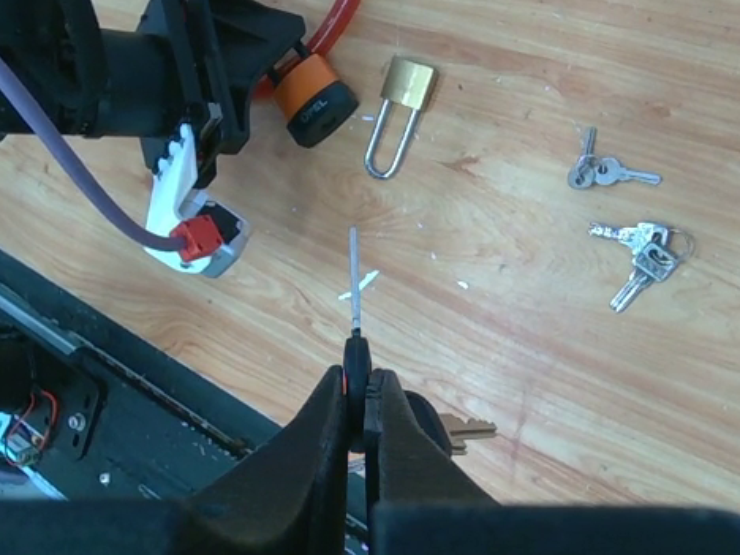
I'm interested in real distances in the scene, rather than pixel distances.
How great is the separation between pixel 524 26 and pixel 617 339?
184 mm

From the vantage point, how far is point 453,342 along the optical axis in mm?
401

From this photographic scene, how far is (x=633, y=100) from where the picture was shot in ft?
1.16

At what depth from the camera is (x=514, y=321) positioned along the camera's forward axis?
382 millimetres

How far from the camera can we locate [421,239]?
41.5 cm

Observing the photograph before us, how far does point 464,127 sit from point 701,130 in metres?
0.13

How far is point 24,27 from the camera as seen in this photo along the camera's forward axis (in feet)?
1.00

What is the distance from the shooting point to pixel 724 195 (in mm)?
330

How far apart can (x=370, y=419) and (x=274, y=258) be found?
36.8 centimetres

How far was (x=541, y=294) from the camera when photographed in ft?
1.23

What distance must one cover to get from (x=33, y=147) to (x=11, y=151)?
0.03 metres

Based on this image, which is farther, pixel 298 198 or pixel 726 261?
pixel 298 198

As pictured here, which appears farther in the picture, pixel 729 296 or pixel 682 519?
pixel 729 296

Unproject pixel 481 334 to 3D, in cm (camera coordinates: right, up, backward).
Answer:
(6.5, -3.3, -39.2)

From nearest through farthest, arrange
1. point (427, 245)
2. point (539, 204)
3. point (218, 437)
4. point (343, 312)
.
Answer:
1. point (539, 204)
2. point (427, 245)
3. point (343, 312)
4. point (218, 437)

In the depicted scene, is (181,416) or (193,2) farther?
(181,416)

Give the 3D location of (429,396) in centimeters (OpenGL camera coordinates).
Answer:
(3.6, -7.1, -40.6)

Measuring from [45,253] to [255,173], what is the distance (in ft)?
0.79

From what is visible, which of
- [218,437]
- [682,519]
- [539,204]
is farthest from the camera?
[218,437]

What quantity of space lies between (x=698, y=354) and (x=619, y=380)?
0.135 feet

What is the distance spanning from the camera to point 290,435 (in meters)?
0.10

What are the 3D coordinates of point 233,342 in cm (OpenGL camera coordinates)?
(-9.7, -4.6, -48.7)

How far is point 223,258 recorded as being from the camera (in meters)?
0.38
